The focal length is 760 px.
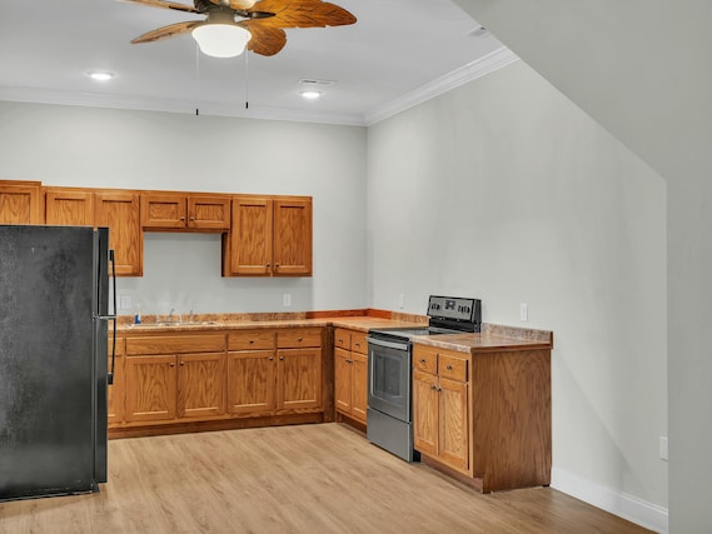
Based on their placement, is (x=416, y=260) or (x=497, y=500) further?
(x=416, y=260)

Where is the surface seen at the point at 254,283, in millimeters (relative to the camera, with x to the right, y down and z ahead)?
(-923, 148, 6918)

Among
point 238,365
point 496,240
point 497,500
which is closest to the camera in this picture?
point 497,500

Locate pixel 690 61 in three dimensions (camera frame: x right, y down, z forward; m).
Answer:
(0.50, -0.31, 1.14)

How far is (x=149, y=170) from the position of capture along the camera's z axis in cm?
653

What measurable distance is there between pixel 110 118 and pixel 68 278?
236cm

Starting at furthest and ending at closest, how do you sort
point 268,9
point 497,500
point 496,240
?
point 496,240 → point 497,500 → point 268,9

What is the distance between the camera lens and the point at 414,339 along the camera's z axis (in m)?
5.14

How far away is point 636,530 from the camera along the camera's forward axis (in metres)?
3.87

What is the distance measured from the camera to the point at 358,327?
6.11 metres

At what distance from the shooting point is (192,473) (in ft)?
16.4

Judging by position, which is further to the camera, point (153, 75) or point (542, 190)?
point (153, 75)

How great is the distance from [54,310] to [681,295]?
4020 millimetres

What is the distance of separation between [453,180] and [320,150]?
1.80 metres

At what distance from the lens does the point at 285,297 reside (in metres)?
7.03

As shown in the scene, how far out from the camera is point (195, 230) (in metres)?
6.54

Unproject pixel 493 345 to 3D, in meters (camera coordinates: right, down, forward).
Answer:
(0.81, 0.47, 4.51)

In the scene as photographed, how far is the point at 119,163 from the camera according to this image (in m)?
6.44

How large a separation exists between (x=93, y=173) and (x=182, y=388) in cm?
195

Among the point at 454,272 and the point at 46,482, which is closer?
the point at 46,482

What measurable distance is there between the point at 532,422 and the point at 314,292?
297 centimetres

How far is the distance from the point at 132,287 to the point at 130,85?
1.67m

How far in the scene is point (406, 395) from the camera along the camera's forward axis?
5234mm
